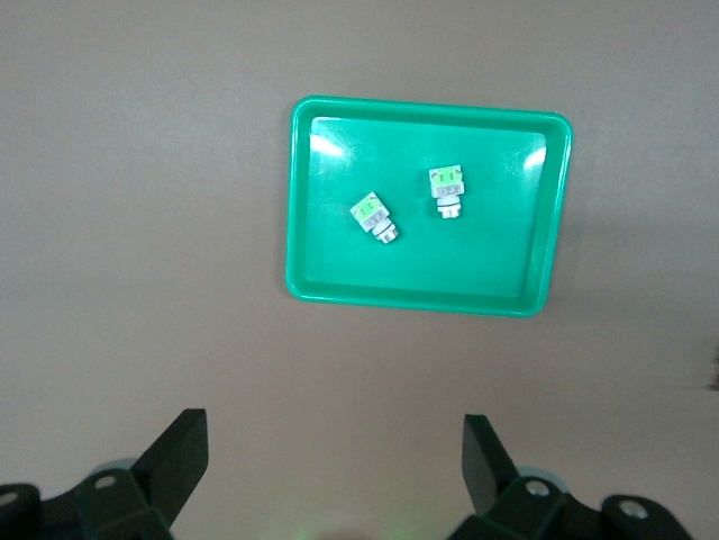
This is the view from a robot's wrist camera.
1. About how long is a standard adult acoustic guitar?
About one metre
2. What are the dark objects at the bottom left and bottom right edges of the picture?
Black gripper fingers
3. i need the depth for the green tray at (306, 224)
57.1 centimeters.
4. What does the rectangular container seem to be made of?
It seems to be made of shiny plastic.
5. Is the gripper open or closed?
The gripper is open, with its two fingers spread wide apart.
